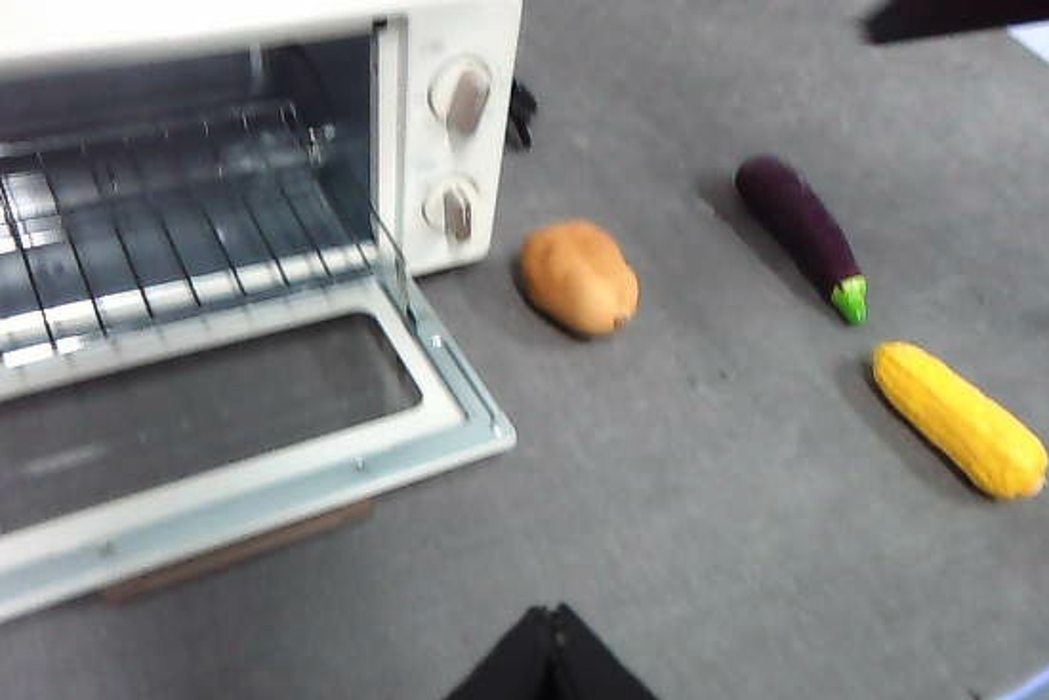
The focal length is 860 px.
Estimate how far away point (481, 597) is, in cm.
46.3
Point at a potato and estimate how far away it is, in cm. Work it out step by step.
Location: (578, 277)
Opposite edges: (547, 228), (610, 333)
Size in pixels = √((610 − 547)² + (333 − 228)²) = 122 px
Physical size ≈ 8.1 cm
Distance from the camera = focal length × physical size / size in pixels = 860 × 8.1 / 122 = 57.1 cm
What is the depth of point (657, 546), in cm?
49.9
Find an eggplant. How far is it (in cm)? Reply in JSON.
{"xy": [777, 195], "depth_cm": 66.7}
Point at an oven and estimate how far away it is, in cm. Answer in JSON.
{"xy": [187, 201], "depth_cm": 55.3}
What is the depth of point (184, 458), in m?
0.48
